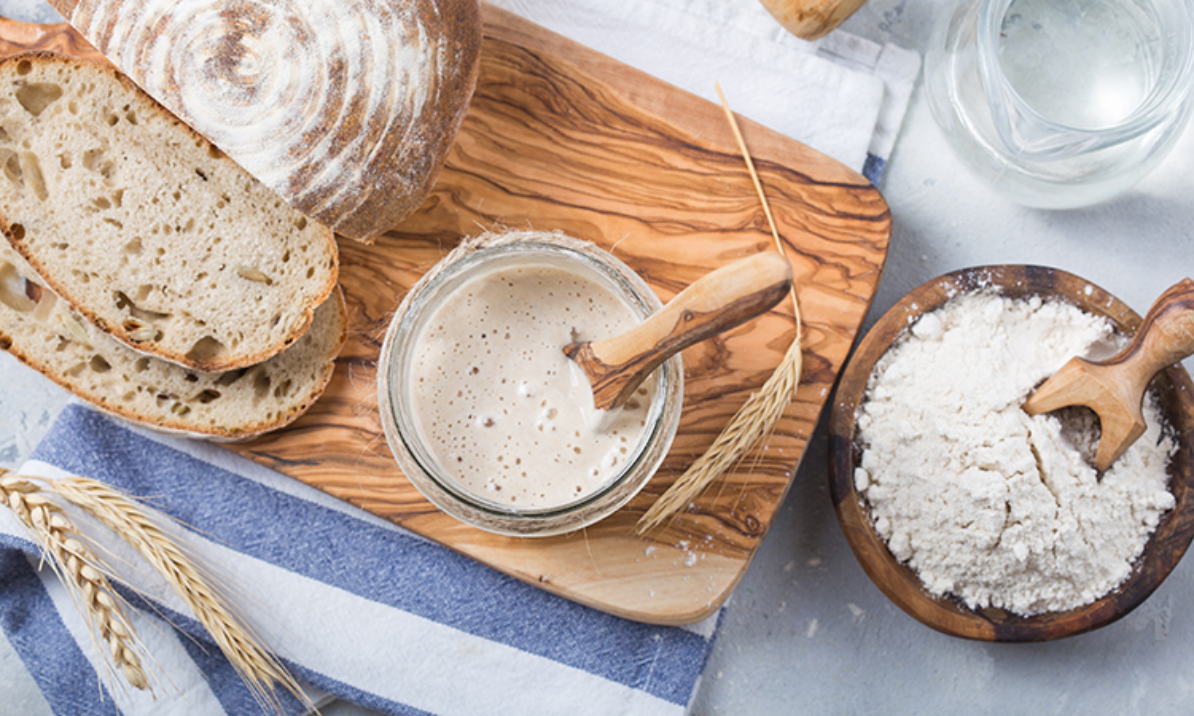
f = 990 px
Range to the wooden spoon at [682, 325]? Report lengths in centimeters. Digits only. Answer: 28.4
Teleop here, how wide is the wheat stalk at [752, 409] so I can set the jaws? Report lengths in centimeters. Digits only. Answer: 1.4
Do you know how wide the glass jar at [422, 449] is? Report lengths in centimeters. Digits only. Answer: 10.3
